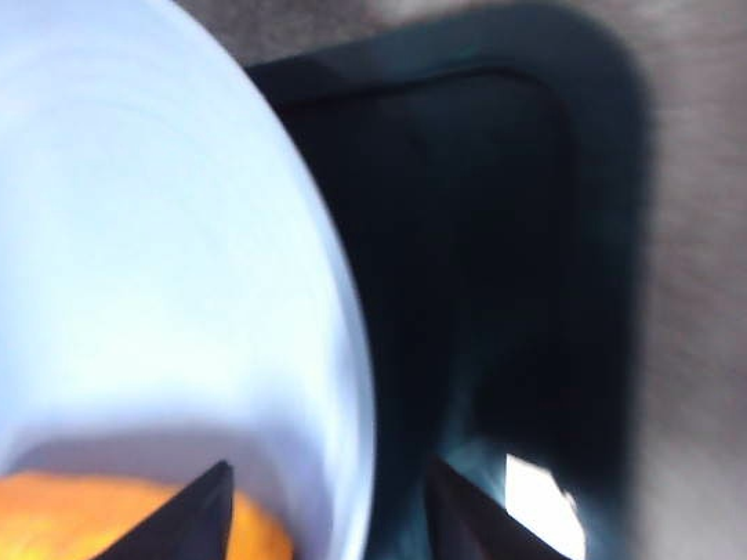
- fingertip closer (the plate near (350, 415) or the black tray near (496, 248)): The plate.
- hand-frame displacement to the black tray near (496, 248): Right by 1.3 inches / up by 1.6 inches / forward by 0.9 inches.
